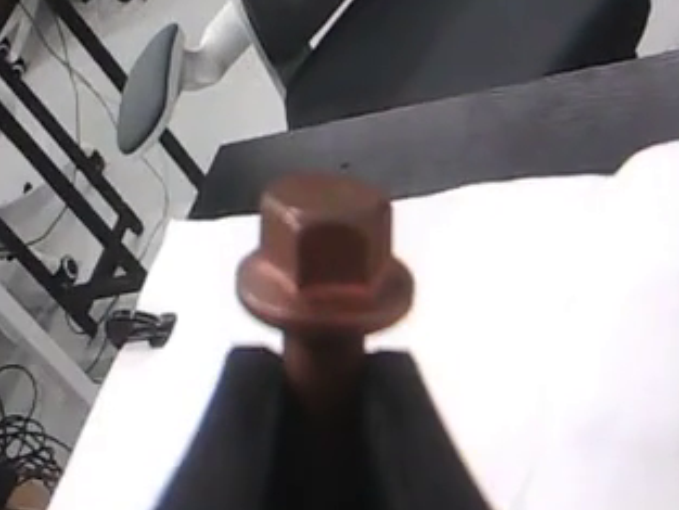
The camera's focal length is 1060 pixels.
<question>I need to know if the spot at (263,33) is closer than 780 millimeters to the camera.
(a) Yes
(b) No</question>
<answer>(b)</answer>
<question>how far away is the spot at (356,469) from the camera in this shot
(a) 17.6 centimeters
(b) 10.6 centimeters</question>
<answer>(b)</answer>
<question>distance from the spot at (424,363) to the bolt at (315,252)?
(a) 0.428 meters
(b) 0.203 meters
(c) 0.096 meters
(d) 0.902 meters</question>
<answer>(a)</answer>
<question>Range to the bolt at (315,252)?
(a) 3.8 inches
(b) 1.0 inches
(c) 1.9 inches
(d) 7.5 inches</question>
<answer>(a)</answer>
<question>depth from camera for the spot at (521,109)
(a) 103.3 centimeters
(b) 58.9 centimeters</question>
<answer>(b)</answer>
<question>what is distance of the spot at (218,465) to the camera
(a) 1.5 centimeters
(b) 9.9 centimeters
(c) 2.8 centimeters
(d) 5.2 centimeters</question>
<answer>(b)</answer>
